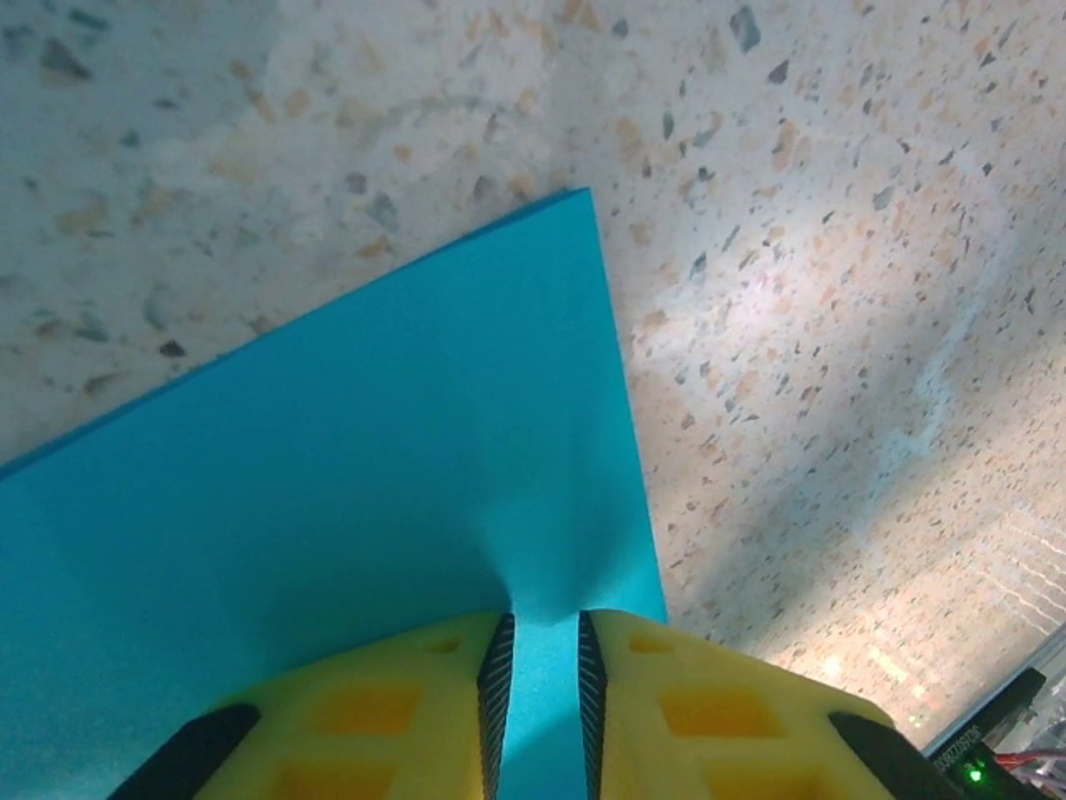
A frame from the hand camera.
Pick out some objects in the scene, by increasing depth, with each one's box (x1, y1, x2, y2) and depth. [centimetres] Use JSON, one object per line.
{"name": "blue paper sheet", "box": [0, 192, 665, 800], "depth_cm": 6.9}
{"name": "black electronic device", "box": [928, 667, 1046, 800], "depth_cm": 37.7}

